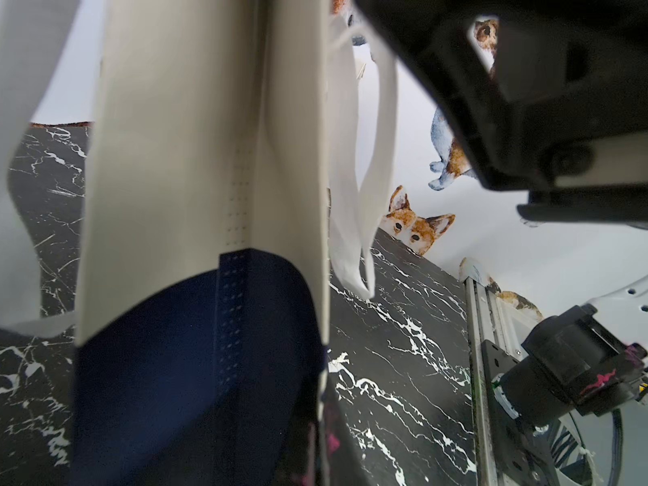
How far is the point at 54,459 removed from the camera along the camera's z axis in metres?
0.164

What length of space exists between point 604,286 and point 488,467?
0.478 metres

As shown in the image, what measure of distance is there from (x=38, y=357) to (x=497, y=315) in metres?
0.676

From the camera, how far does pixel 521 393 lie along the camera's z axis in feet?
1.147

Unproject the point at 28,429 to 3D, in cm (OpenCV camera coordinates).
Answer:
(-18.5, 11.0, 16.8)

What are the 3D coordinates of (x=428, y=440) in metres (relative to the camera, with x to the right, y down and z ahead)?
(0.110, 0.196, 0.294)

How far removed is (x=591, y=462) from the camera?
0.370 m

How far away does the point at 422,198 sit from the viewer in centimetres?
63.5

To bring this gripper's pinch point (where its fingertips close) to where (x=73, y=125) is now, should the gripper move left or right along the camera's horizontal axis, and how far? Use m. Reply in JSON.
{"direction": "left", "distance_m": 0.405}

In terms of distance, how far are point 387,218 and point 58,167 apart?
608 mm

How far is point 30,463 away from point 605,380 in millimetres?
476

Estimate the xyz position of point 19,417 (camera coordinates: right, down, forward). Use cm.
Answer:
(-19.3, 10.4, 17.0)

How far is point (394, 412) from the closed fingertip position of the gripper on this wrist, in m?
0.250

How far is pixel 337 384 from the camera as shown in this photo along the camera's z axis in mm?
294

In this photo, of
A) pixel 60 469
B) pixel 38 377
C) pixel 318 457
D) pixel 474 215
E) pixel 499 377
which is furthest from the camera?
pixel 474 215

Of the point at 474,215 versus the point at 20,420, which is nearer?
the point at 20,420

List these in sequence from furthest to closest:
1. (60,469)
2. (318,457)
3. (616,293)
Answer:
(616,293) > (60,469) > (318,457)

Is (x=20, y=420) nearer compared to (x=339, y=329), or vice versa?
(x=20, y=420)

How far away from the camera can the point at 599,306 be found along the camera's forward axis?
0.302 meters

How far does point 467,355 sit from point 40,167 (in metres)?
0.635

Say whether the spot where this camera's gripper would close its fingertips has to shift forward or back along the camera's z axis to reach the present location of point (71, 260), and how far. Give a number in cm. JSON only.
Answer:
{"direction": "forward", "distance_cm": 15.7}

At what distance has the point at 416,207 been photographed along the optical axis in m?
0.646

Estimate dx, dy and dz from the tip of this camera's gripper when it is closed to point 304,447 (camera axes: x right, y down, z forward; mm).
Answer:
(-3, -3, -30)

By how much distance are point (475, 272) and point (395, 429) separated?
1.532 feet

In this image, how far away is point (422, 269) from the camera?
0.580 m

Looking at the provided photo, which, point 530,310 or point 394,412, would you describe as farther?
point 530,310

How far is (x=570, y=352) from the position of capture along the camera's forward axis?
306 millimetres
